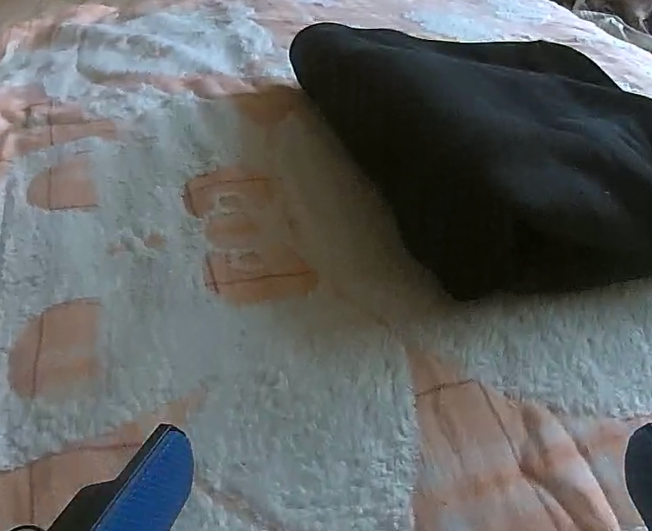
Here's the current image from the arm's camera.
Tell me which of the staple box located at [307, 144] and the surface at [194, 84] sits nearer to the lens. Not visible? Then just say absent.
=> absent
Point to a black garment. Not visible? Then just say absent.
=> [519, 158]
How far away does the surface at [108, 238] sit from the point where this was shot?
=> About 24.4 cm.
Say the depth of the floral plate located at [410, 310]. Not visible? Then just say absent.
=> absent
